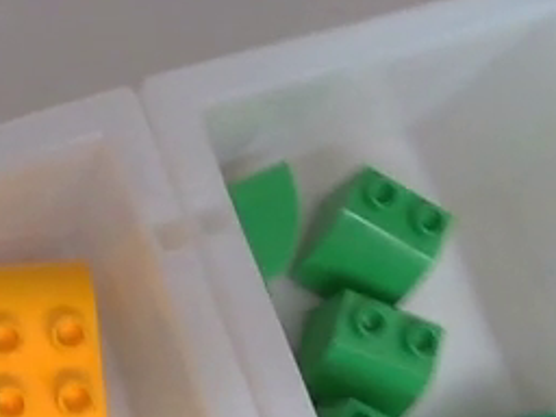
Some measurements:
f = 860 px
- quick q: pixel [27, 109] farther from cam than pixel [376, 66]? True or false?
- true
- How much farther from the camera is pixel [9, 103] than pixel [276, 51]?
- ~53 millimeters
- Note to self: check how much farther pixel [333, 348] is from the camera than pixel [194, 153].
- ~49 millimeters
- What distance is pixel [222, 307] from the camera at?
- ~184 millimeters
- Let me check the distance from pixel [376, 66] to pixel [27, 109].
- ~108 millimeters
